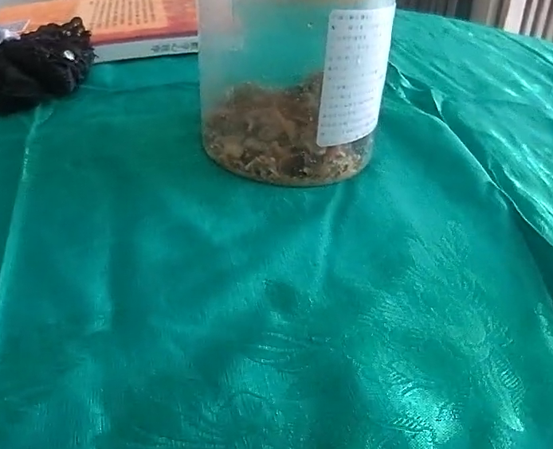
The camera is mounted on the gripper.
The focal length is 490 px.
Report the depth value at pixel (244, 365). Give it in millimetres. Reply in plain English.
The estimated depth of pixel (244, 365) from the camera is 135 millimetres.

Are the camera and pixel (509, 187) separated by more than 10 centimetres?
Yep

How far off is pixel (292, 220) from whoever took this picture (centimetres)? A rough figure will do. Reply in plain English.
From the viewpoint of this photo, pixel (292, 220) is 19 centimetres away.

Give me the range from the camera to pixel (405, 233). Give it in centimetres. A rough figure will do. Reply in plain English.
The z-distance from the camera to pixel (405, 233) is 19 centimetres.

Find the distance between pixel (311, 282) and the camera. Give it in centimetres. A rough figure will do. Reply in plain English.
Pixel (311, 282) lies at roughly 16 centimetres from the camera.

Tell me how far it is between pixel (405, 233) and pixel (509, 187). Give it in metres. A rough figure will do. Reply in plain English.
A string stretched from pixel (405, 233) to pixel (509, 187) would measure 0.08 metres.

